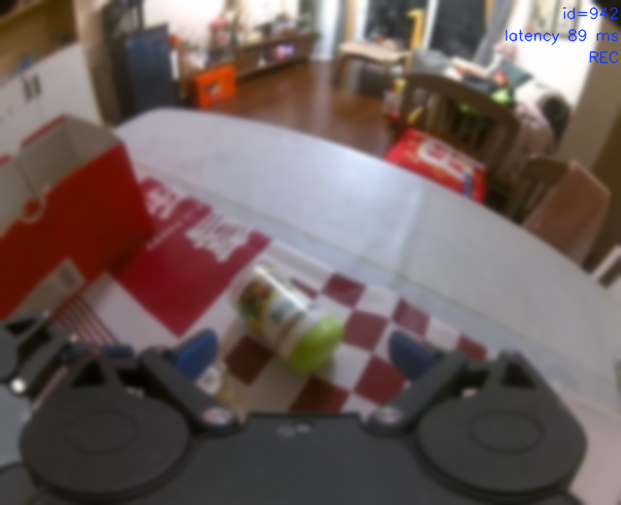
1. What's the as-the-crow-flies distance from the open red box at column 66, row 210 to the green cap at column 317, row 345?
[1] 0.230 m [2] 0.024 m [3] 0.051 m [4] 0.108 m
1
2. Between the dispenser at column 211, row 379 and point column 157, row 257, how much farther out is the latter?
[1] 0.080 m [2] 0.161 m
1
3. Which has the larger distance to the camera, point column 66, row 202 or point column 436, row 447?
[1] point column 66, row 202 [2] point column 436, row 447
1
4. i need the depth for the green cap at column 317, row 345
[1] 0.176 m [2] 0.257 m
1
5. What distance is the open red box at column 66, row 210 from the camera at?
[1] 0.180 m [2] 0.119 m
1
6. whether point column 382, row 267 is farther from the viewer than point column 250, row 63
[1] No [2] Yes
1
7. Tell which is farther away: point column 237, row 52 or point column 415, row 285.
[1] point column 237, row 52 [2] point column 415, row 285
1
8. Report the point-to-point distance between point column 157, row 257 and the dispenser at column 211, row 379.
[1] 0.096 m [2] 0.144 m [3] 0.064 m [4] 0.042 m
2
